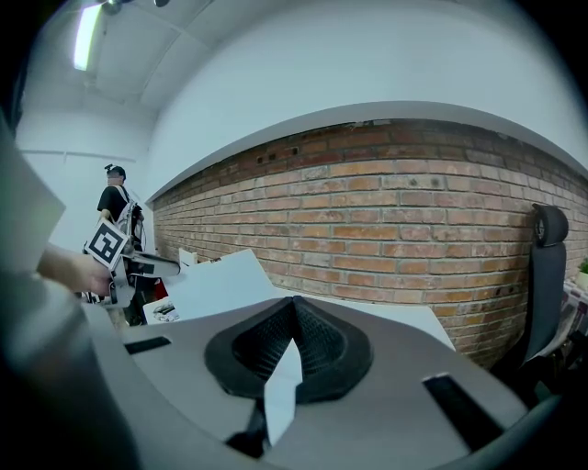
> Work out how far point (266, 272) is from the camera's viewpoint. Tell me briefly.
Roughly 0.656 m from the viewpoint.
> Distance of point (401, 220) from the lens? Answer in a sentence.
I'd say 0.402 m.
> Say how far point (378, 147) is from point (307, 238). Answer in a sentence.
I'd say 0.440 m.
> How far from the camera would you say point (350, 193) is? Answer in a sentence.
It's roughly 0.473 m from the lens.
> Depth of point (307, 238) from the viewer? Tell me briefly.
Close to 0.556 m.
